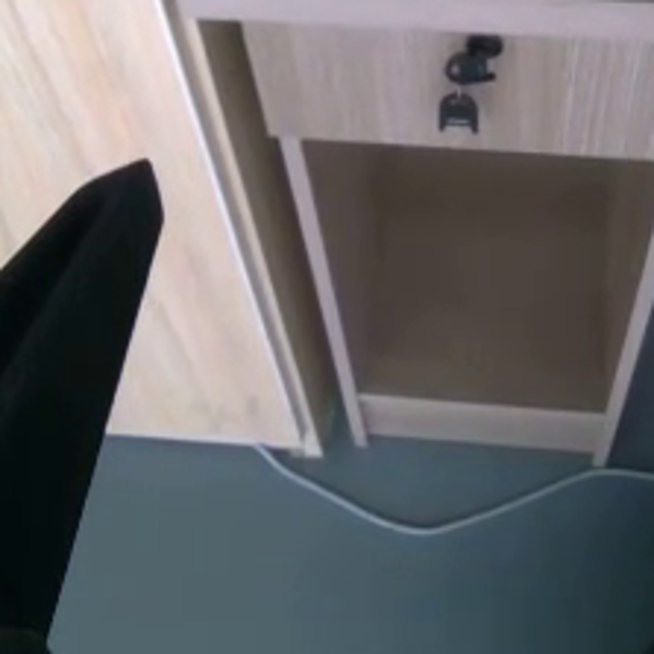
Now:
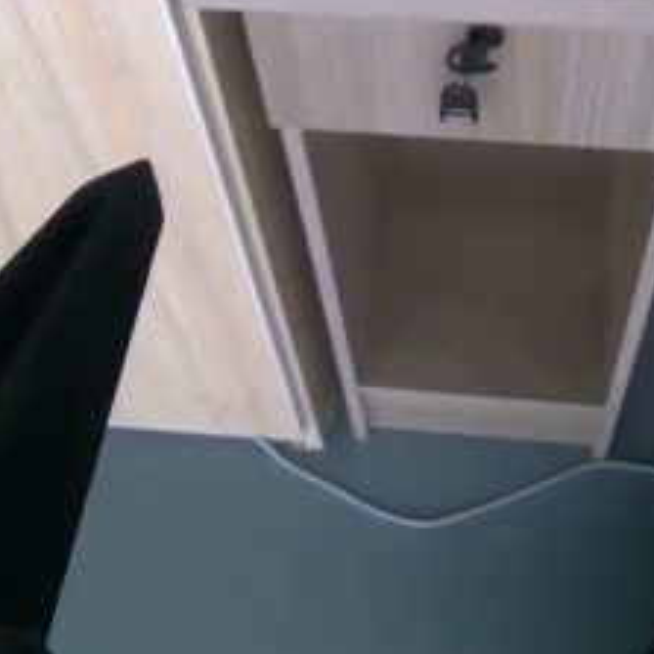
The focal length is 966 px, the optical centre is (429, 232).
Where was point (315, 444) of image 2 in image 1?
[314, 452]
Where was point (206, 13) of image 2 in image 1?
[205, 23]
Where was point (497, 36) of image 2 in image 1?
[496, 46]
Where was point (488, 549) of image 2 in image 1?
[488, 557]
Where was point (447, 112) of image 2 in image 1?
[446, 122]
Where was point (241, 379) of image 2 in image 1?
[240, 388]
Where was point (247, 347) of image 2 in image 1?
[246, 355]
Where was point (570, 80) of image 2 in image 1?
[570, 90]
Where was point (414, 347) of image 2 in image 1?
[414, 354]
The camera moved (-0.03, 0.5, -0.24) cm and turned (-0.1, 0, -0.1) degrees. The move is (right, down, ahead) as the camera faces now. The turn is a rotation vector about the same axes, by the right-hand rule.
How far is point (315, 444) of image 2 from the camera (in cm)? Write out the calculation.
Same point in image 1: (314, 452)
Lens distortion: small
Corrected for the turn = (314, 452) rotated by (0.1, 0, 0.1) degrees = (314, 450)
Shift in y = 450 - 444 = 6 px, too small to triangulate
Depth: about 106.1 cm
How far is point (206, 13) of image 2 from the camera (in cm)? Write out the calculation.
Same point in image 1: (205, 23)
Lens distortion: small
Corrected for the turn = (205, 23) rotated by (0.1, 0, 0.1) degrees = (205, 21)
Shift in y = 21 - 13 = 8 px, too small to triangulate
Depth: about 56.9 cm
